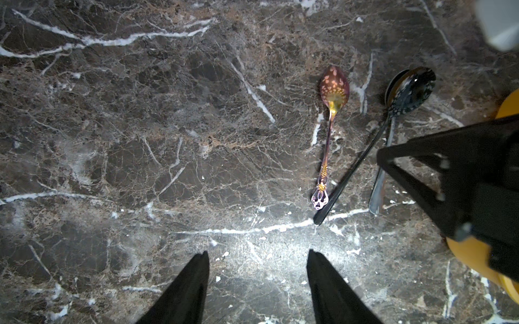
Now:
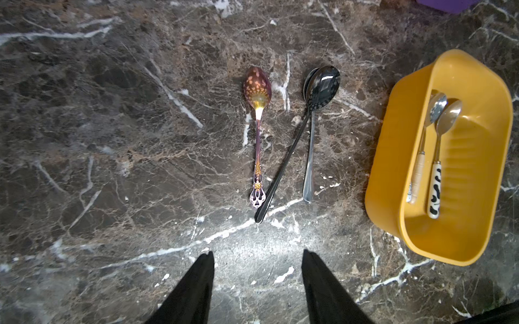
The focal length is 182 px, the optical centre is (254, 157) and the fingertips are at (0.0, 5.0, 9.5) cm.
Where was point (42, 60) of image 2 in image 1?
[156, 55]
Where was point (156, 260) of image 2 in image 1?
[220, 237]
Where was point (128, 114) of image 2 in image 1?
[213, 104]
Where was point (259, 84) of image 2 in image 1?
[336, 83]
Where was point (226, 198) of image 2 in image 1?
[287, 193]
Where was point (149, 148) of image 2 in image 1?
[226, 136]
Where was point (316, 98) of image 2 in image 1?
[401, 103]
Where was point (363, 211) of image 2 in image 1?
[442, 239]
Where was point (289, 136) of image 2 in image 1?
[361, 141]
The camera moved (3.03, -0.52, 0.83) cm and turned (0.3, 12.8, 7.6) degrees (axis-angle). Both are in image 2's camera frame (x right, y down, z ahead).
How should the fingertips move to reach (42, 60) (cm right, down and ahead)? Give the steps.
Same point in image 1: (156, 55)
Lens distortion: small
Corrected for the turn = (156, 55) rotated by (-0.3, -12.8, -7.6) degrees = (80, 57)
Disparity in x = 80 - 42 = 38 px
Pixels from centre = 80 - 254 = -174 px
Depth = (focal length · move right - pixels from centre · move ahead) / disparity = (182 · 3.03 - (-174) · 0.83) / 38 = (551.46 - (-144.42)) / 38 = 695.88 / 38 = 18.3 cm
Right of the camera ≈ -21.4 cm
Down from the camera ≈ -9.1 cm
Offset = (right, down, depth) - fingertips = (-21.4, -9.1, 18.3) - (0.0, 5.0, 9.5) = (-21.4, -14.1, 8.8) cm
If I closed now, would that point be between the fingertips? no
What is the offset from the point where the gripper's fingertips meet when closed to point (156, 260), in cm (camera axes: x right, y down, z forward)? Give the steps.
Same point in image 1: (220, 237)
Lens distortion: small
Corrected for the turn = (220, 237) rotated by (-0.3, -12.8, -7.6) degrees = (187, 250)
Disparity in x = 187 - 156 = 31 px
Pixels from centre = 187 - 254 = -67 px
Depth = (focal length · move right - pixels from centre · move ahead) / disparity = (182 · 3.03 - (-67) · 0.83) / 31 = (551.46 - (-55.61)) / 31 = 607.07 / 31 = 19.6 cm
Right of the camera ≈ -10.6 cm
Down from the camera ≈ 10.4 cm
Offset = (right, down, depth) - fingertips = (-10.6, 10.4, 19.6) - (0.0, 5.0, 9.5) = (-10.6, 5.4, 10.1) cm
If I closed now, would that point be between the fingertips? no
